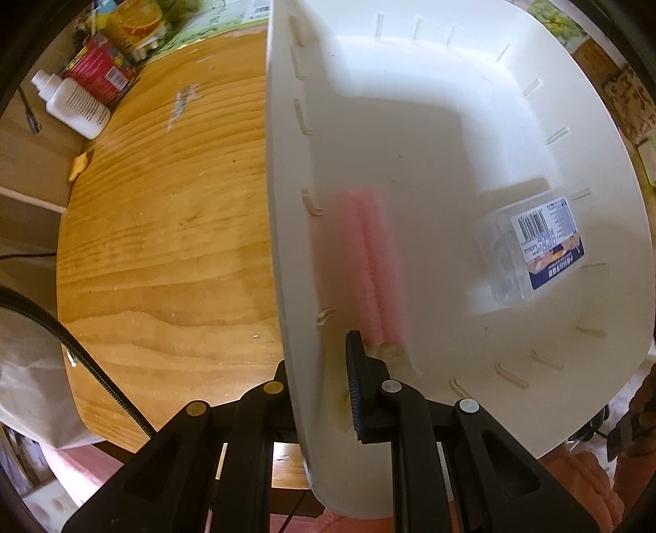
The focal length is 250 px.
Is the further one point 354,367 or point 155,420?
point 155,420

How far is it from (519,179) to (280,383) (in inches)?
8.62

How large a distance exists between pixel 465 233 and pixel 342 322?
0.10m

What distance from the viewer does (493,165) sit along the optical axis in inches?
5.94

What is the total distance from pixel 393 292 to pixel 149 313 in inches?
7.03

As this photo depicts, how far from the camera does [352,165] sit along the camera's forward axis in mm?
154

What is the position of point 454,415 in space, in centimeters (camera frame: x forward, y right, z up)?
(6.3, 4.0, -4.5)

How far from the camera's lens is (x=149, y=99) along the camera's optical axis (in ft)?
0.55

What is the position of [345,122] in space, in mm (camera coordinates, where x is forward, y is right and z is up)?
(154, 12, 108)

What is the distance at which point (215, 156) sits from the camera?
162 millimetres

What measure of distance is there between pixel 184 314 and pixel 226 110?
16.7 centimetres

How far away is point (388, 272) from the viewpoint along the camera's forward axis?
15.1 cm

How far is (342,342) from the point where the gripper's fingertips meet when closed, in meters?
0.02

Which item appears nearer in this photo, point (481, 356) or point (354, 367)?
point (354, 367)

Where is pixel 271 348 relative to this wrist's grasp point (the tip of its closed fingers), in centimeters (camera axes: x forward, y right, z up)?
(2.4, -3.7, -1.2)

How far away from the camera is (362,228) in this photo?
153 mm

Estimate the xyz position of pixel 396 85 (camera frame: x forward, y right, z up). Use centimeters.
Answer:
(15.5, 5.5, 15.4)

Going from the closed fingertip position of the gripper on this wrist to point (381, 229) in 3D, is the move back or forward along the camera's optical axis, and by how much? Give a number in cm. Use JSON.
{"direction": "forward", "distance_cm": 2.3}

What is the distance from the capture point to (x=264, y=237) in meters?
0.16

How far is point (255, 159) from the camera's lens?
161 mm

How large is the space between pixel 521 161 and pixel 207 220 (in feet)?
0.84

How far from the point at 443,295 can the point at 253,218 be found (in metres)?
0.13

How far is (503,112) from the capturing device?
15.2 centimetres

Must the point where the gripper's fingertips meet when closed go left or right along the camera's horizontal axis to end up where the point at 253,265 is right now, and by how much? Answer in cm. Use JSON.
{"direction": "left", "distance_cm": 4.8}

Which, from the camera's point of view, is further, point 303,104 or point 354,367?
point 303,104
